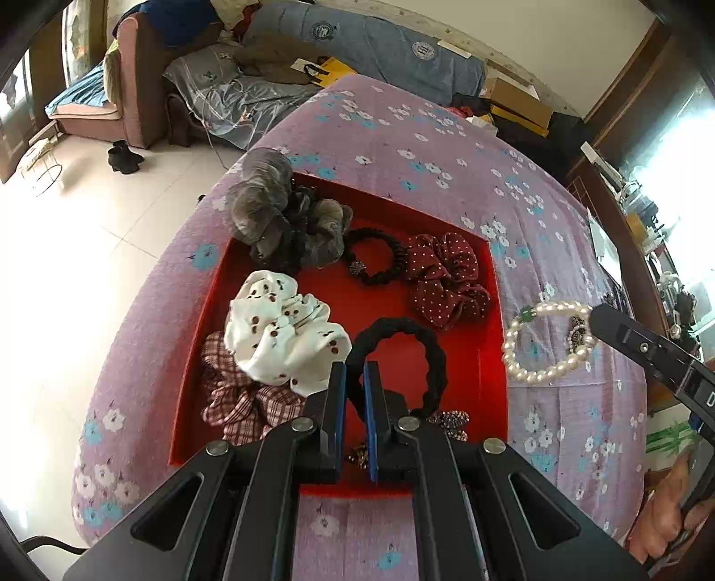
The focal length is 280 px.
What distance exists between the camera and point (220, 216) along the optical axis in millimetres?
217

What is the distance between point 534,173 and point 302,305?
0.67 m

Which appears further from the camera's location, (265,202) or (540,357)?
(540,357)

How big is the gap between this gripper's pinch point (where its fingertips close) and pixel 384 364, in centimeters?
7.8

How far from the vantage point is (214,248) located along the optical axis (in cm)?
20.1

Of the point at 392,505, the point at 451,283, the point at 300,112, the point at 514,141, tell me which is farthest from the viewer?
the point at 514,141

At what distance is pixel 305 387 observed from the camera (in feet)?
0.49

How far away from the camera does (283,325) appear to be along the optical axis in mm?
139

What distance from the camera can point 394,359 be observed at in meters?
0.21

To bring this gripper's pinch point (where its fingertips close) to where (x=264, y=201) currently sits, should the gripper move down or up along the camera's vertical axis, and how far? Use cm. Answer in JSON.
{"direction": "up", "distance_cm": 9.8}

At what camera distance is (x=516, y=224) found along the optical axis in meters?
0.37

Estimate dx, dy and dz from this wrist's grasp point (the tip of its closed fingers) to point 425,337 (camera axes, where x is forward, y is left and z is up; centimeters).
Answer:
(0.5, -3.6, 1.5)

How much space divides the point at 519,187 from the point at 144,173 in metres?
1.68

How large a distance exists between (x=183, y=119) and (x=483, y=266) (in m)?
1.64

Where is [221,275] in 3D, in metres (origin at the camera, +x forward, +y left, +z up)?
(0.166, 0.089, 0.016)

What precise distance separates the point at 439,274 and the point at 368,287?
0.06 m

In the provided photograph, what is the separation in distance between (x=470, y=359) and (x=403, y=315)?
76mm

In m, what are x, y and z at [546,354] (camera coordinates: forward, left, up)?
(0.273, -0.232, -0.068)

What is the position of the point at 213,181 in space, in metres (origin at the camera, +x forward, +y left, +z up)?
(1.152, 0.712, 0.585)

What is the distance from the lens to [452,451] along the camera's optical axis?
6.5 cm

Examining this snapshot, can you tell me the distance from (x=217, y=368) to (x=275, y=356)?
0.136 feet

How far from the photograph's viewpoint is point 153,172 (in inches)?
42.56

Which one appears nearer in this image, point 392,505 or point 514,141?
point 392,505

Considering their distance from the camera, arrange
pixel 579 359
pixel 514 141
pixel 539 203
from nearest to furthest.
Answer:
pixel 579 359 → pixel 539 203 → pixel 514 141

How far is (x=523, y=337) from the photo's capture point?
0.887ft

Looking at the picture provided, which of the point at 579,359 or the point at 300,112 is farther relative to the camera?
the point at 300,112

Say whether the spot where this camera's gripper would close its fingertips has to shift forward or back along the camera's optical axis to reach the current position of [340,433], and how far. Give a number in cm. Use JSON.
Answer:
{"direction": "back", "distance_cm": 5.3}
